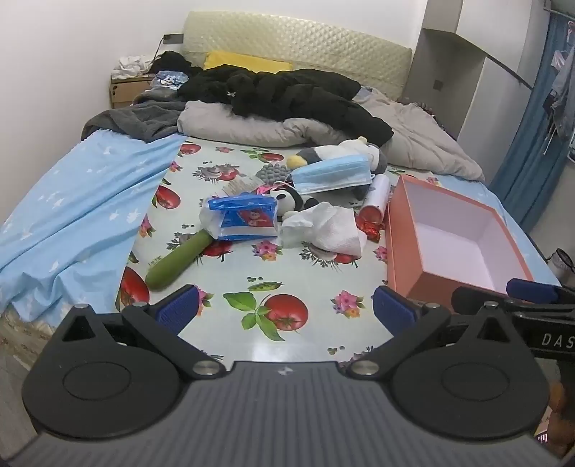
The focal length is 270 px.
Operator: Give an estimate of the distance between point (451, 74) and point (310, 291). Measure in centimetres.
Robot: 242.9 cm
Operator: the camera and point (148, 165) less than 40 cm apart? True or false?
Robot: false
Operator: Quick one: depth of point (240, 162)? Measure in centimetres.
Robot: 73.6 cm
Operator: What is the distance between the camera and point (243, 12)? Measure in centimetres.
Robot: 154.2 cm
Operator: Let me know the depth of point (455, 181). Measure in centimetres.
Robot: 95.2 cm
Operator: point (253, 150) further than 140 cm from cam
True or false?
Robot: false
